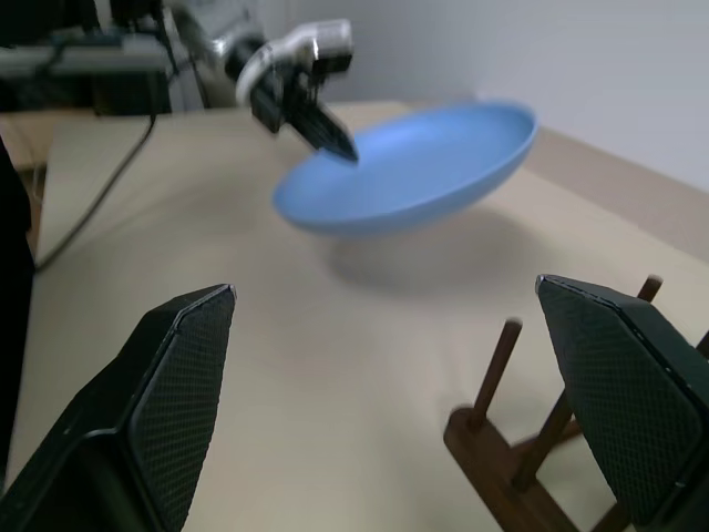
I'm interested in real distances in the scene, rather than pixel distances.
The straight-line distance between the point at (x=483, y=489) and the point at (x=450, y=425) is 4 cm.
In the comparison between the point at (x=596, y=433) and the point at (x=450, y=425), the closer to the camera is the point at (x=596, y=433).
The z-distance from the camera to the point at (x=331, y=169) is 42 cm.
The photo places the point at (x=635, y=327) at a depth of 7 cm.
